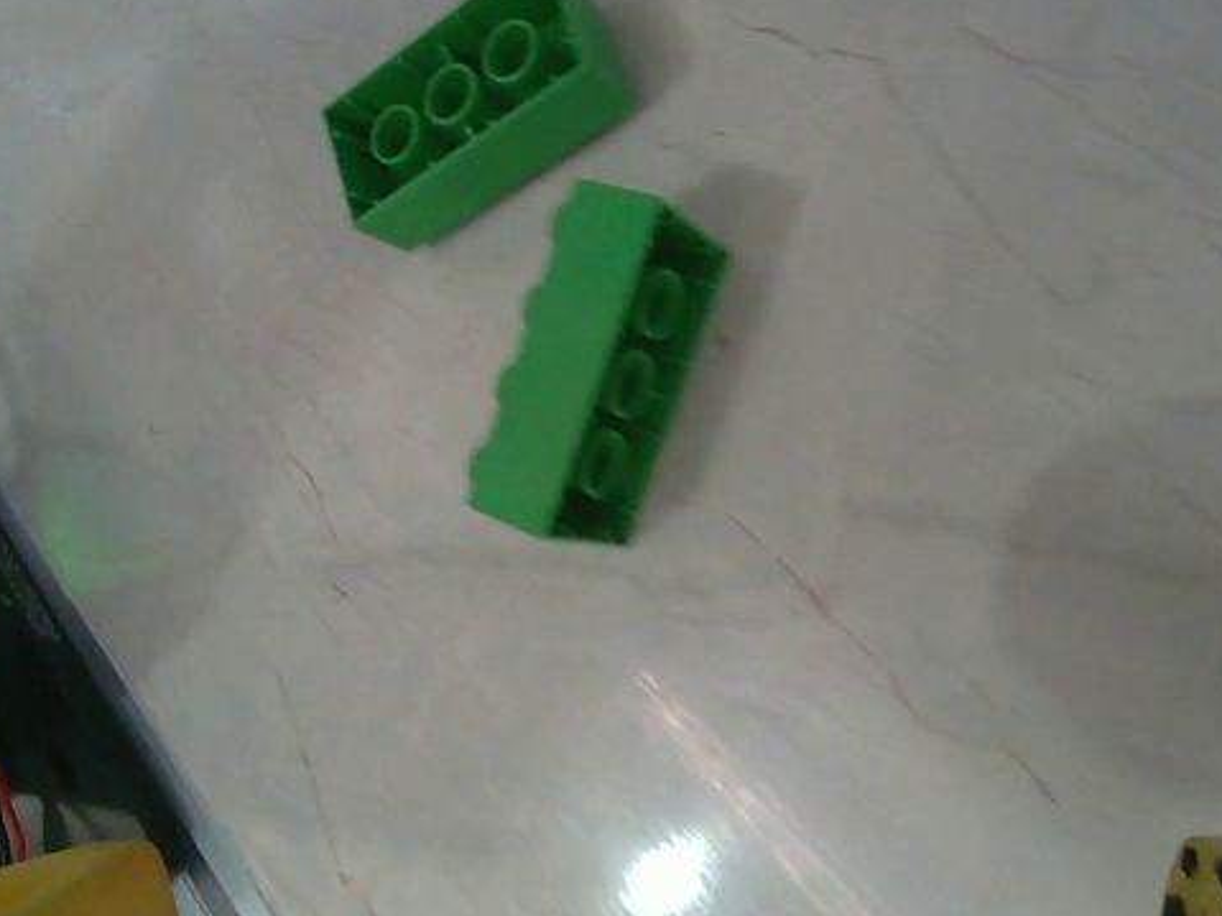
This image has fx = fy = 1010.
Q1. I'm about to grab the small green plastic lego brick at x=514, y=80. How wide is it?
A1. Just about 3.8 cm.

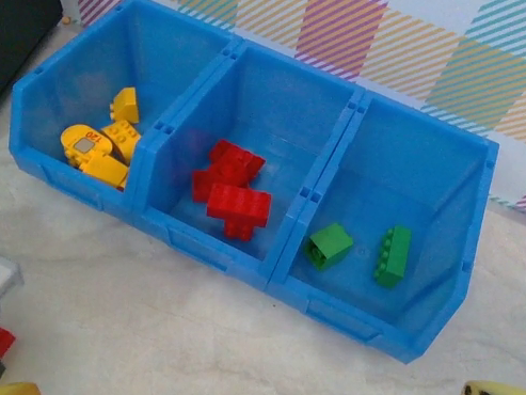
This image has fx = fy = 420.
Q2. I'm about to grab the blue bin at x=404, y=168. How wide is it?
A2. Just about 15.0 cm.

